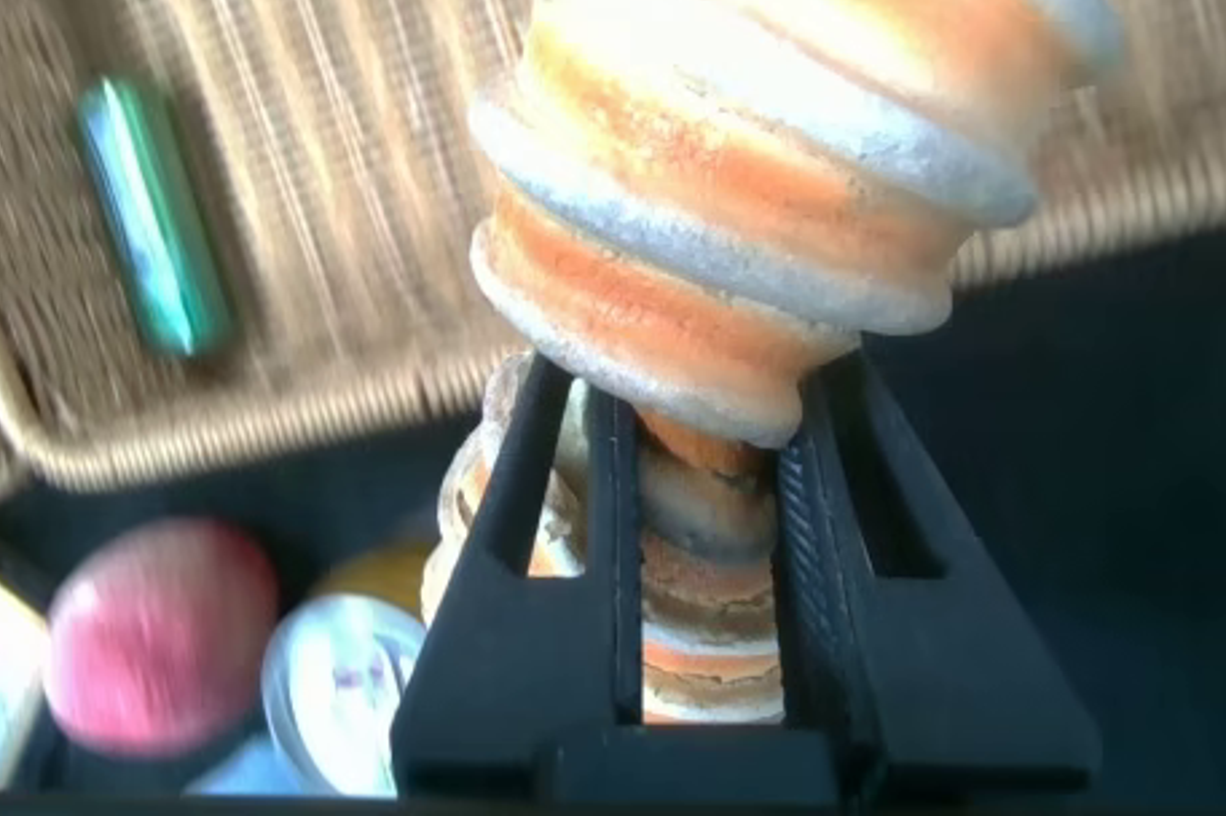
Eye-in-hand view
Prompt: The length of the small green tube at 167,261 is what?
[1] 8.8 cm
[2] 4.3 cm
Response: 1

Prompt: Teleop here, how wide is the small green tube at 167,261 so I can set the jaws?
[1] 1.4 cm
[2] 0.7 cm
[3] 2.8 cm
Response: 3

